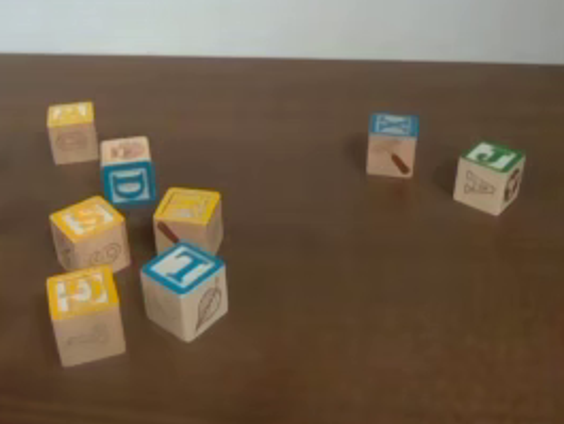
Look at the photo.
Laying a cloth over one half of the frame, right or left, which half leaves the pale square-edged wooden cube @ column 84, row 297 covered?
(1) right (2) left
(2)
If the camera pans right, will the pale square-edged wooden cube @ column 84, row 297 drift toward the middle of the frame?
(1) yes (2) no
(2)
